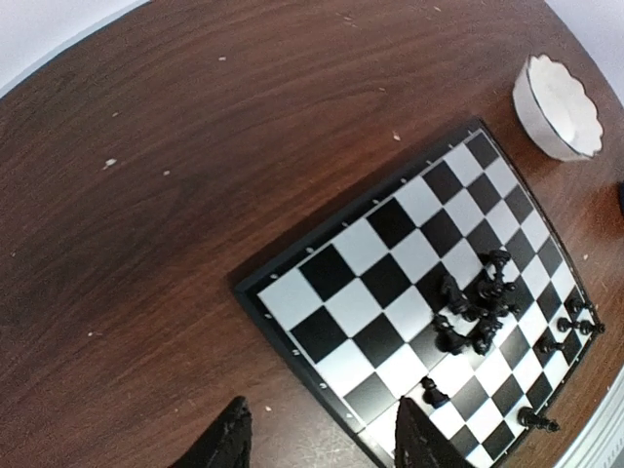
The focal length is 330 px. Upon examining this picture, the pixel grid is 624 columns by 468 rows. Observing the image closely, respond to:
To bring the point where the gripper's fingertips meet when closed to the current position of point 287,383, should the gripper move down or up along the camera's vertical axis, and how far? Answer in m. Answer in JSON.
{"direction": "down", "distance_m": 0.052}

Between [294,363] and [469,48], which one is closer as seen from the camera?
[294,363]

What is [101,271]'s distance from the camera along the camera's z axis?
8.61 inches

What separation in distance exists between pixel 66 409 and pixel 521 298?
0.408 m

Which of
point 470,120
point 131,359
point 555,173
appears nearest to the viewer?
point 131,359

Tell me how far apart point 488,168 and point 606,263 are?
9.28 inches

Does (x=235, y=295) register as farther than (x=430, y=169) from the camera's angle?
No

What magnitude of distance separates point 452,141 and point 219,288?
23.4cm

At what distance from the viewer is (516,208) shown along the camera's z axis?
10.78 inches

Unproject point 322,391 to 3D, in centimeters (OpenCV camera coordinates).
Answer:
(0.1, 10.5, 21.9)

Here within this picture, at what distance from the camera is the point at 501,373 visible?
0.244 meters

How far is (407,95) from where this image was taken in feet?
0.955

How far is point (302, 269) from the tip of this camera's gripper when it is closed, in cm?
14.3

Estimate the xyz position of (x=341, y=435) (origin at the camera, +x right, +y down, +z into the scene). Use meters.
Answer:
(0.017, 0.151, 0.230)

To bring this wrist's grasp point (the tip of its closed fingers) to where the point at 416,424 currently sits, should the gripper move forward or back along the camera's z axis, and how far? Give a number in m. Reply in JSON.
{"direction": "back", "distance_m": 0.019}

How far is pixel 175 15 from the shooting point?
26.6 centimetres

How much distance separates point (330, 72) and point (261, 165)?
0.380 feet

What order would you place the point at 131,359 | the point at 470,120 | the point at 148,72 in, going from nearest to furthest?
the point at 131,359
the point at 148,72
the point at 470,120

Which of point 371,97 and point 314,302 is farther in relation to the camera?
point 371,97

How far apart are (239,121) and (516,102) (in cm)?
30.7

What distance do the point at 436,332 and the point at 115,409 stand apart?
0.262 meters

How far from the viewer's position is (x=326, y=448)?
0.226 meters

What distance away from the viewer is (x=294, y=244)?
0.233m

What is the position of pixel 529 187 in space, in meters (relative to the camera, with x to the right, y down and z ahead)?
(0.211, -0.057, 0.283)

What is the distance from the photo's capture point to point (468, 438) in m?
0.230

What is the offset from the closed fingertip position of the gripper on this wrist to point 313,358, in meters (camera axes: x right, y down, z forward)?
(-0.006, 0.027, 0.128)

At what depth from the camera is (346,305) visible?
0.231 meters
